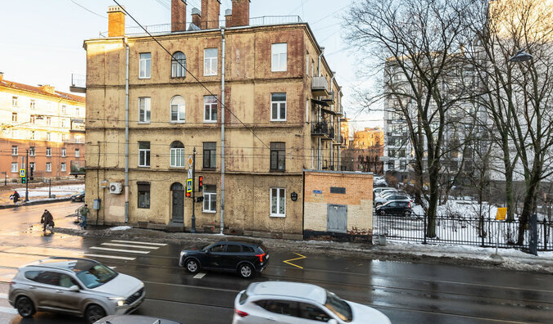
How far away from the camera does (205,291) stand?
42.7 feet

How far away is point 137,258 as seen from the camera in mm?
17958

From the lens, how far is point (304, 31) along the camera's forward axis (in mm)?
25464

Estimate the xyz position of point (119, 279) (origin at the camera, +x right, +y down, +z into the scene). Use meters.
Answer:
(-4.80, 3.58, 11.03)

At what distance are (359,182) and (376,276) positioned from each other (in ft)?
28.2

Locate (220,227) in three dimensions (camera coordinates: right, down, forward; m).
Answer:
(-3.86, 4.53, 25.43)

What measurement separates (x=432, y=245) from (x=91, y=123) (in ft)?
81.5

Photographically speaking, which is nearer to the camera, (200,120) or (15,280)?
(15,280)

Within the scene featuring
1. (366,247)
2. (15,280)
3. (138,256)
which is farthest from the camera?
(366,247)

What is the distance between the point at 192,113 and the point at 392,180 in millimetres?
46166

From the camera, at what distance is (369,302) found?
40.6 feet

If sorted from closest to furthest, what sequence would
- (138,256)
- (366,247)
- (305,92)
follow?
(138,256)
(366,247)
(305,92)

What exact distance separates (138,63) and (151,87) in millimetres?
2192

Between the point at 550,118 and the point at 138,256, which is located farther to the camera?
the point at 550,118

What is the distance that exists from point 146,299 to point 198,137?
51.9 ft

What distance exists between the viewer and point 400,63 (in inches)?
997

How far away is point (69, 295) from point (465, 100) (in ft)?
79.6

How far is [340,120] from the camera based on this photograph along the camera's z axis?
4189 centimetres

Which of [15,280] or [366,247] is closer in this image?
[15,280]

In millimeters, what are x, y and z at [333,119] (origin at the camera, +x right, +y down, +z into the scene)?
(6131, -4603, 41954)

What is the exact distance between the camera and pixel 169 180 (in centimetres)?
2648

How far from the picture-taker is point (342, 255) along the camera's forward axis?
67.1 ft

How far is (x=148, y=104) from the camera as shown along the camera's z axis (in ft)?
90.0
